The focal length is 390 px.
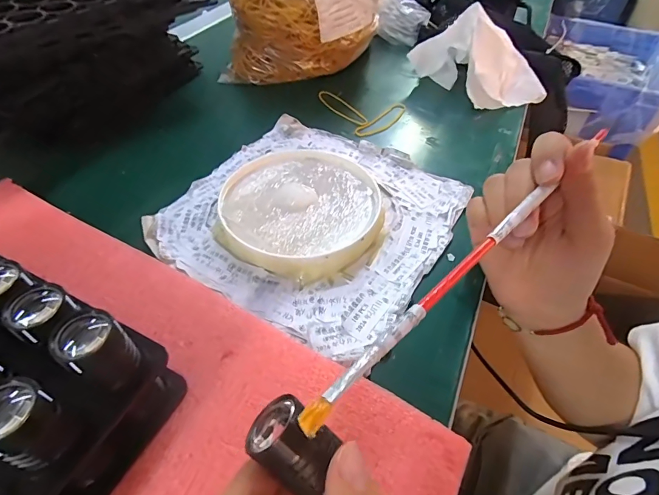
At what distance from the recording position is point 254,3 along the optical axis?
0.39 meters

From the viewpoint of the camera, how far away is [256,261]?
0.850 feet

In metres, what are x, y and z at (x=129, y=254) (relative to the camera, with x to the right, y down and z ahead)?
(-0.133, 0.005, 0.258)

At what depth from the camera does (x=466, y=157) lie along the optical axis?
362 millimetres

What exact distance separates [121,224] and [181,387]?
0.897ft

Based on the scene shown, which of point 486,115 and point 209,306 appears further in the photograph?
point 486,115

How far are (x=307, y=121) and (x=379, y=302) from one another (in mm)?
276

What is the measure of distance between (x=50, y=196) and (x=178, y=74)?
0.616ft

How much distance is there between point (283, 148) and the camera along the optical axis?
1.180ft

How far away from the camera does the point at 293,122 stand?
374mm

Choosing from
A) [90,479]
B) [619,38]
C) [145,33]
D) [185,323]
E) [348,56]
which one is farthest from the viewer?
[619,38]

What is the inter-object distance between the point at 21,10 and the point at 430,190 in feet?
1.14

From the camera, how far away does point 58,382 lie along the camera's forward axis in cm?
14.5

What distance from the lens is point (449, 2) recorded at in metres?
0.55

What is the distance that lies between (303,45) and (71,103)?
0.23 m

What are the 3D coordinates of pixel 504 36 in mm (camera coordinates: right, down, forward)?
(195, -234, 430)

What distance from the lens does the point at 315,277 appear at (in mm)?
258

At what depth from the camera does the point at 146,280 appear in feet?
0.80

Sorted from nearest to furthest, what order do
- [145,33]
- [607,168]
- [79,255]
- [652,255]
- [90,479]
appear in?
1. [90,479]
2. [79,255]
3. [145,33]
4. [652,255]
5. [607,168]

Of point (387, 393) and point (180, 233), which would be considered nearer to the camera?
point (387, 393)

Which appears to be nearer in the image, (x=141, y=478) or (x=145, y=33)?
(x=141, y=478)

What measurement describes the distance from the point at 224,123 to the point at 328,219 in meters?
0.23

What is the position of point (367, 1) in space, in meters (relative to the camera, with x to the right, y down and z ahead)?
(0.041, -0.260, 0.409)
